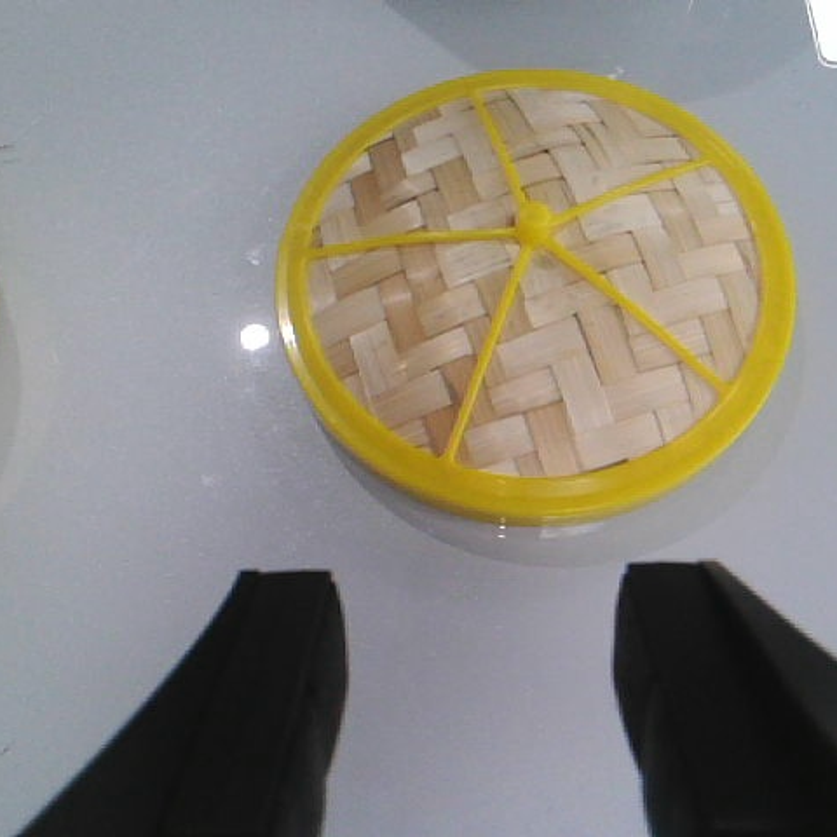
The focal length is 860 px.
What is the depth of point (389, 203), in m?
0.373
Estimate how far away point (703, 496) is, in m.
0.343
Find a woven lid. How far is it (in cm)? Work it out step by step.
Location: (536, 271)
Edges: (278, 297), (792, 297)
Apparent size = 792 - 278 = 514 px
Actual size ≈ 21.6 cm
Distance from the camera = focal length × actual size / apparent size = 860 × 21.6 / 514 = 36.1 cm
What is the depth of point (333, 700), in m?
0.104
